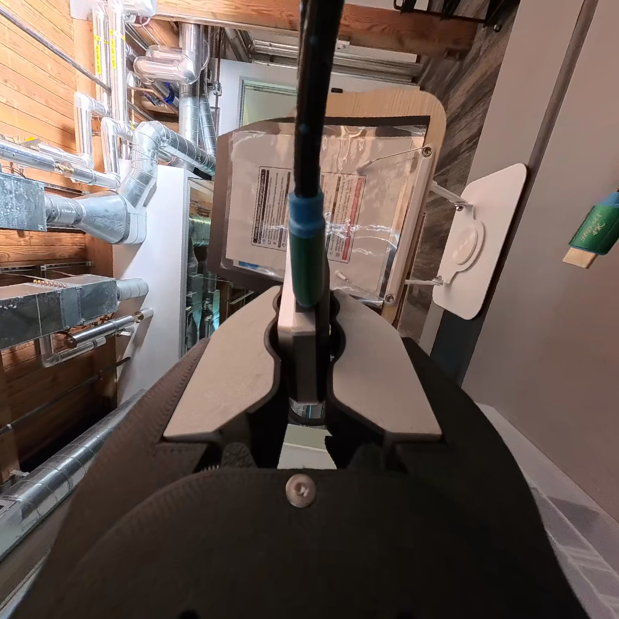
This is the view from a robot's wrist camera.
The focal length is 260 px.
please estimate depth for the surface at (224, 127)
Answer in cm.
About 357.5 centimeters
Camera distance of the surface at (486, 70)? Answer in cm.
About 188.5 centimeters
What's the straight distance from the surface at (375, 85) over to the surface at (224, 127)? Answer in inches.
About 81.8 inches
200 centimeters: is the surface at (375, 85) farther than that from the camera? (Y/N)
Y
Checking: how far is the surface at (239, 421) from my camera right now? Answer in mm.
About 66 millimeters
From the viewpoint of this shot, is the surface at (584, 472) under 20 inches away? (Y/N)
Y
